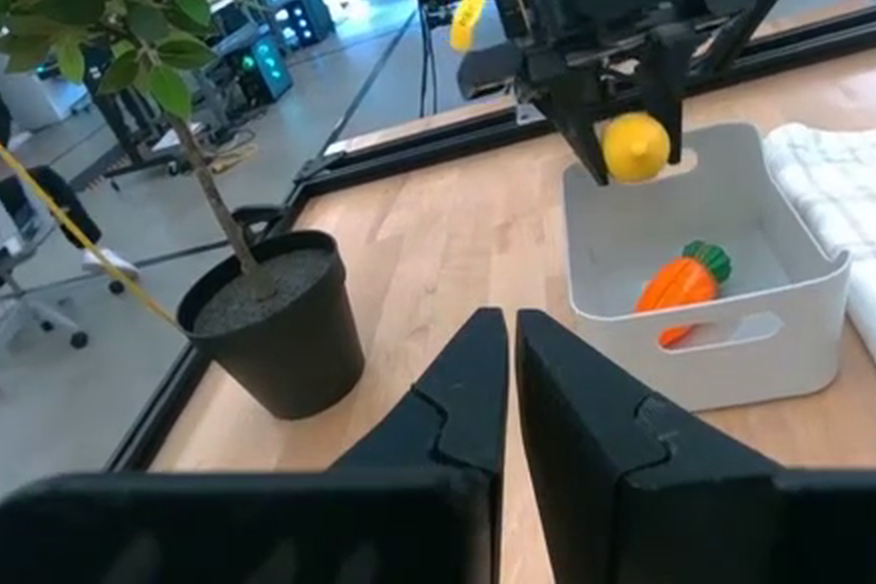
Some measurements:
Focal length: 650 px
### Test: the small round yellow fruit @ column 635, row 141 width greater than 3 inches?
no

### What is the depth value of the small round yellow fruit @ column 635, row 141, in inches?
15.2 inches

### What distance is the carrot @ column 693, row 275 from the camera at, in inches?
15.9 inches

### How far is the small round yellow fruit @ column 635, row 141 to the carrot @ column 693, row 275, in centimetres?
9.3 centimetres

